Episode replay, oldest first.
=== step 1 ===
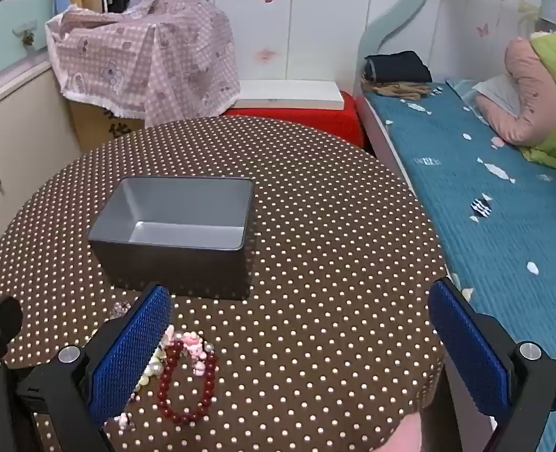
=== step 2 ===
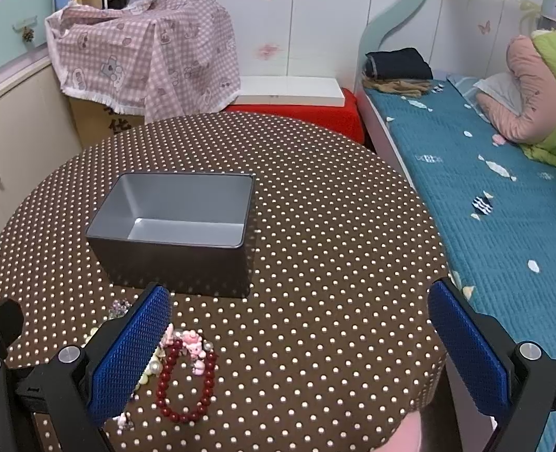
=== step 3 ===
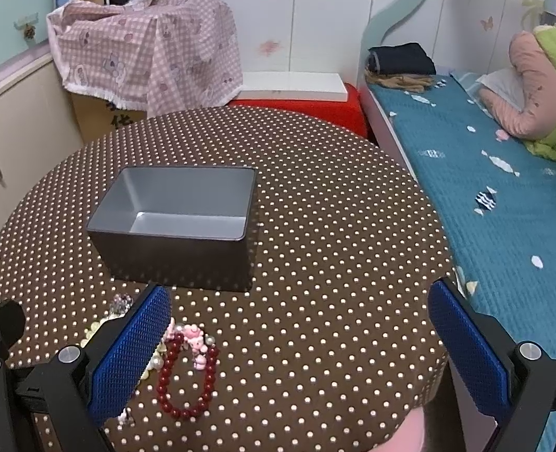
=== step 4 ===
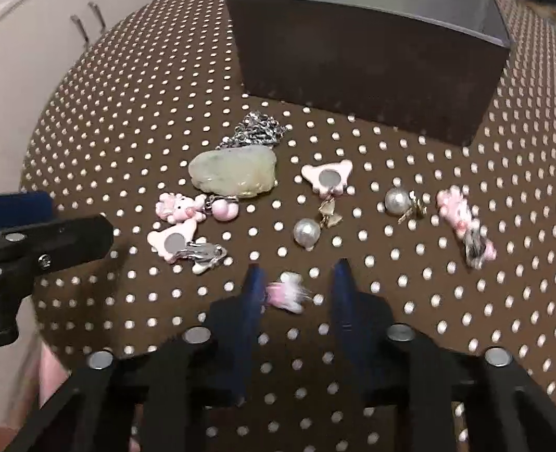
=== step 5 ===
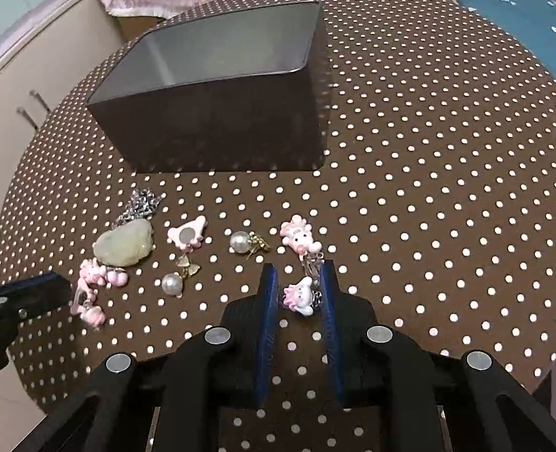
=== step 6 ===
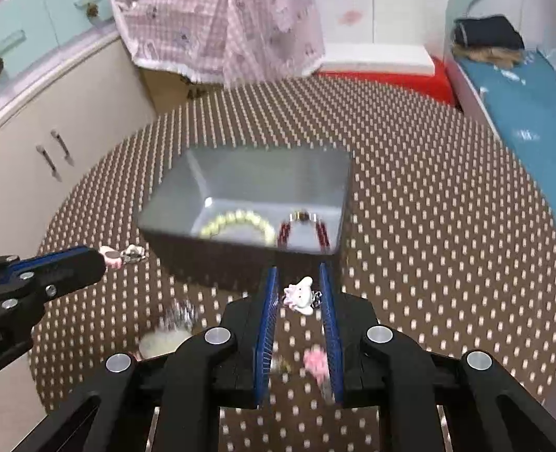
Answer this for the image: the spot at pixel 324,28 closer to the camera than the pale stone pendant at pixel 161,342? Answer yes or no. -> no
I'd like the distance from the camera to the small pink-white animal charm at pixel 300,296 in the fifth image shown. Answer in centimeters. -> I'd say 13.4 cm.
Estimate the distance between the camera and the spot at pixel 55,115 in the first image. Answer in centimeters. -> Approximately 93.9 cm.
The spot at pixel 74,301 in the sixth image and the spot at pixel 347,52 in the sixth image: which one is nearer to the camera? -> Going with the spot at pixel 74,301 in the sixth image.
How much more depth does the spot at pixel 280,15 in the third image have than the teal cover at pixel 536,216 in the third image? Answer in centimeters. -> 65.8 cm, approximately.
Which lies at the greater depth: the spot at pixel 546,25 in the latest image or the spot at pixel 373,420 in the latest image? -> The spot at pixel 546,25 in the latest image is further away.
